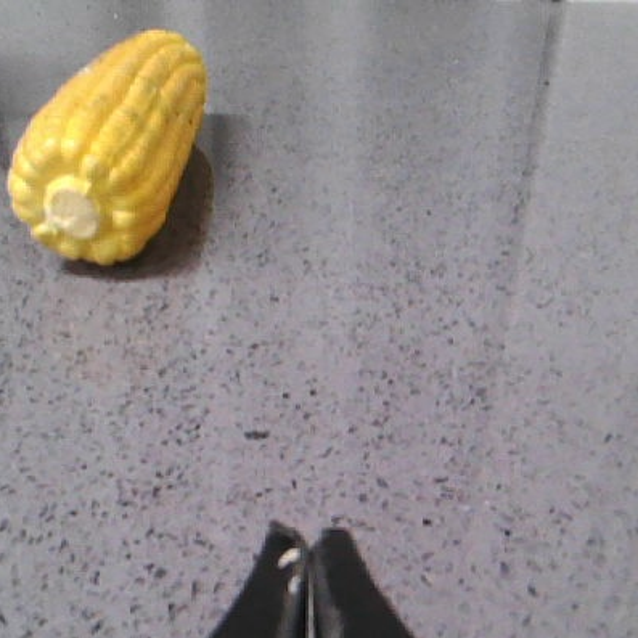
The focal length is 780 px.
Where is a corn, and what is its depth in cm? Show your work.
Location: (100, 159)
Opposite edges: (39, 112), (182, 169)
Apparent size = √((182 - 39)² + (169 - 112)²) = 154 px
Physical size ≈ 5.1 cm
Distance = focal length · physical size / apparent size = 780 · 5.1 / 154 = 25.8 cm
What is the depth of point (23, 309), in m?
0.252
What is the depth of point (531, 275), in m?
0.272
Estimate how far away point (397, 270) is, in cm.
27.4
